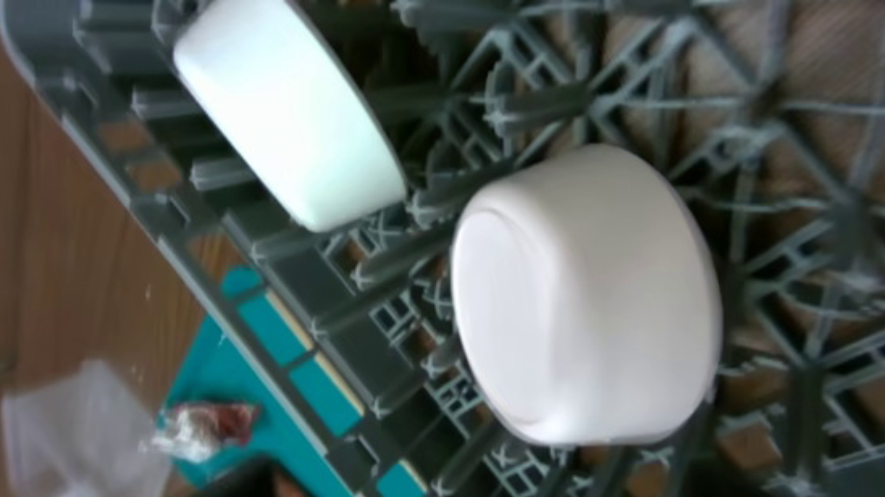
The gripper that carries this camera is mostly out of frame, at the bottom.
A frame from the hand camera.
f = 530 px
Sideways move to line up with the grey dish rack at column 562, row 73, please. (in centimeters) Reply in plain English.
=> Approximately 3.5 cm right.
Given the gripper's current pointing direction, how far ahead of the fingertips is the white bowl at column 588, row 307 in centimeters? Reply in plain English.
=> Roughly 7.6 cm ahead of the tips.
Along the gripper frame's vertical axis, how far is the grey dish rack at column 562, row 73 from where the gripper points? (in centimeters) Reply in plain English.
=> Go 6.1 cm up.
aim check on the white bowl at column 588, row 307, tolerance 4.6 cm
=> yes
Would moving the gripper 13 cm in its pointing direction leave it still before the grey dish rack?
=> yes
